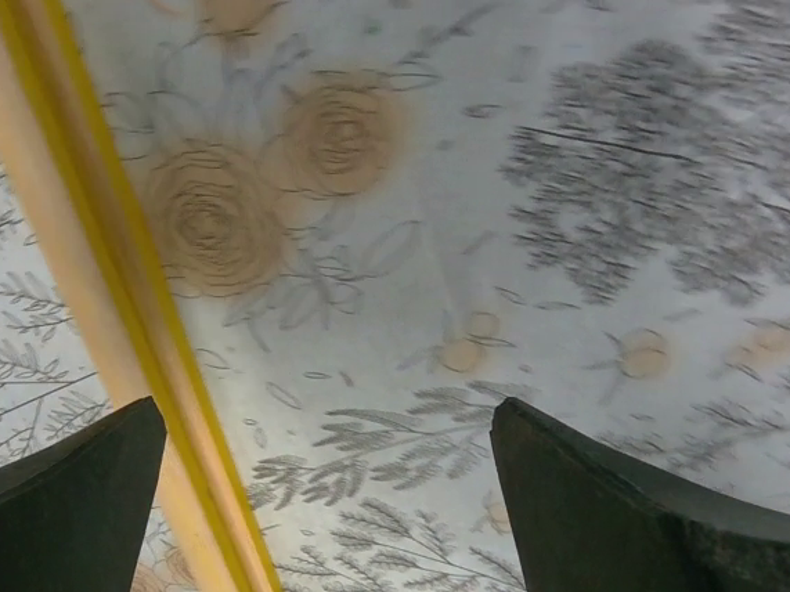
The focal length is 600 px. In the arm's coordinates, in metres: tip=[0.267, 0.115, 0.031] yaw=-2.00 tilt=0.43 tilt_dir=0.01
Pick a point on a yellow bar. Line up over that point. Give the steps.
Yellow bar: pixel (7, 35)
Where the gripper would land: (346, 355)
Gap right in the picture ≈ -0.081 m
Gap up in the picture ≈ 0.085 m
Picture right, in the arm's axes = (cos(yaw), sin(yaw)) = (cos(-2.00), sin(-2.00)) = (-0.416, -0.909)
Picture up, in the arm's axes = (-sin(yaw), cos(yaw)) = (0.909, -0.416)
Move = gap right × picture right + gap up × picture up = -0.081 × (-0.416, -0.909) + 0.085 × (0.909, -0.416) = (0.111, 0.038) m
New position = tip + move = (0.267, 0.115) + (0.111, 0.038) = (0.378, 0.153) m
Distance to move = √(0.111² + 0.038²) = 0.117 m
Lined up before moving (within 0.02 m)? 0.117 ≥ 0.02, so no
